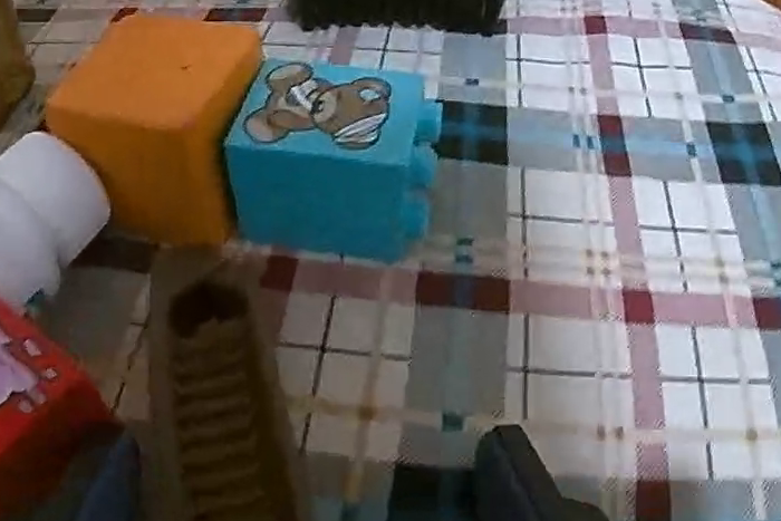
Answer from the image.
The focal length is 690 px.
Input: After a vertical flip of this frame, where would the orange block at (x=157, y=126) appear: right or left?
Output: left
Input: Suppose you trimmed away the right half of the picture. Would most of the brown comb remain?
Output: yes
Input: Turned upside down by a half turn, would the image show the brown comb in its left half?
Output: no
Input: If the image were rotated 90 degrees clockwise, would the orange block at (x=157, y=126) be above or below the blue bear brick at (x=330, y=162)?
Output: above
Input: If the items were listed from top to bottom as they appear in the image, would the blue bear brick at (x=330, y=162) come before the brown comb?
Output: yes
